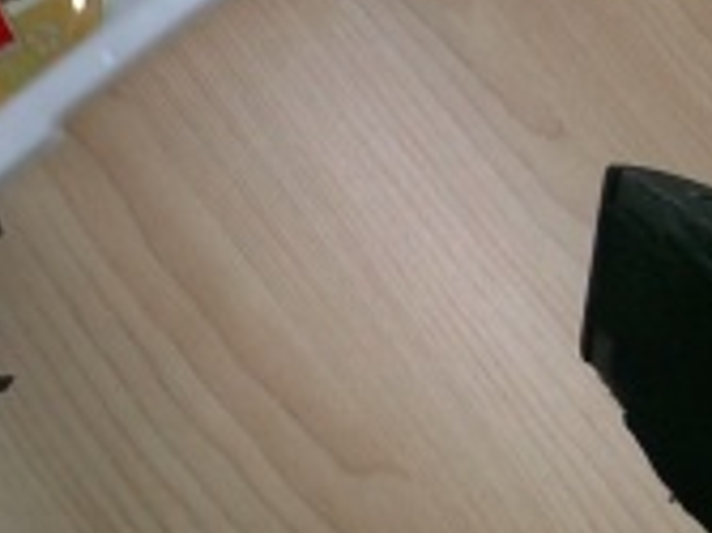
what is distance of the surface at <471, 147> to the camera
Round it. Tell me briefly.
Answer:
Looking through the camera, the surface at <471, 147> is about 27 centimeters away.
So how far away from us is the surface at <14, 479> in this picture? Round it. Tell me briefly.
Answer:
Relative to the camera, the surface at <14, 479> sits at a depth of 25 centimeters.
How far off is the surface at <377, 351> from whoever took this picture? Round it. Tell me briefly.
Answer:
The depth of the surface at <377, 351> is 27 centimeters.
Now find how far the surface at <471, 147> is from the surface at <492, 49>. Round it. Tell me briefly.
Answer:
As the crow flies, the surface at <492, 49> to the surface at <471, 147> is 3 centimeters.
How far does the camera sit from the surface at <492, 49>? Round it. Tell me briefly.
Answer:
The distance between the lens and the surface at <492, 49> is 27 centimeters.
